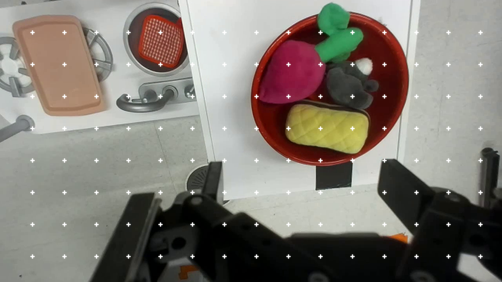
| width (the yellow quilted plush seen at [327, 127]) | 4 cm |
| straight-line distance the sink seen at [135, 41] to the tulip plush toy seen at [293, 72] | 52 cm |
